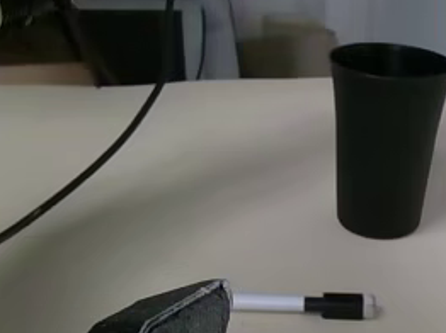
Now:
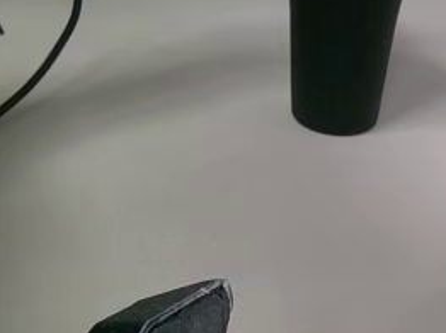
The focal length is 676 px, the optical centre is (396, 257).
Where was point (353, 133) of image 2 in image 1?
[397, 236]
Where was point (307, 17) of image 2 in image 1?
[353, 133]
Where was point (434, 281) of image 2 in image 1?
out of view
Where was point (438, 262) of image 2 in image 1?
out of view
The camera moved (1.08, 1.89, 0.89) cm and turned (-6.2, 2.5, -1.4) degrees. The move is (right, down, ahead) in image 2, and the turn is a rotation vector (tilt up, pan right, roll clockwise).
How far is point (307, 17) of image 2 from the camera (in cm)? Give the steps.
In image 1: (353, 133)
Lens distortion: small
Without the rotation = (353, 133) rotated by (6.2, -2.5, 1.4) degrees = (326, 54)
Parallax in y = 54 - 17 = 37 px
Pixels from centre = 54 - 257 = -203 px
Depth = (focal length * move down - pixels from centre * move ahead) / parallax = (676 * 1.89 - (-203) * 0.89) / 37 = (1277.64 - (-180.67)) / 37 = 1458.31 / 37 = 39.4 cm
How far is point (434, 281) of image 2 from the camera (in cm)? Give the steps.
In image 1: out of view, so can't triangulate
Depth by eye ≈ 33.9 cm
